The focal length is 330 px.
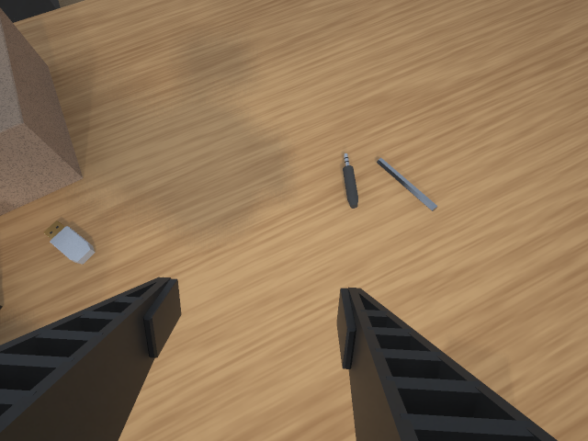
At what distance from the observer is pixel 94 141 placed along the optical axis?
11.38 inches

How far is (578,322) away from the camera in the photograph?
0.634 ft

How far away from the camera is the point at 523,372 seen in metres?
0.183

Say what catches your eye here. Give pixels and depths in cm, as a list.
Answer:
- plug (350, 183): 24.1 cm

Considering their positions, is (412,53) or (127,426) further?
(412,53)

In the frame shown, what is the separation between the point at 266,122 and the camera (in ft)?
0.938

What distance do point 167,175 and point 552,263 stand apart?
0.279 m

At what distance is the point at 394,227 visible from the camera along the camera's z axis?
230 mm

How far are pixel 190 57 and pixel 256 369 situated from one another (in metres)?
0.302

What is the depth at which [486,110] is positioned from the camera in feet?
0.903

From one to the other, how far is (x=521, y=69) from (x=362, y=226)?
0.713 feet

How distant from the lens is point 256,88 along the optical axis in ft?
1.007

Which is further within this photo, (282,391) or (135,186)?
(135,186)

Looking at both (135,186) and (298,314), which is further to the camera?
(135,186)

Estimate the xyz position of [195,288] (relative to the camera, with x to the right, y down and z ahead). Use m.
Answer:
(-0.065, 0.045, 0.219)

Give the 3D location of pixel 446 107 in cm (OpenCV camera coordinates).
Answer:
(12.9, -9.5, 28.0)

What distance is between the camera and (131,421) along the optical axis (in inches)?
7.28

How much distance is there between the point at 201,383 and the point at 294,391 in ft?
0.177
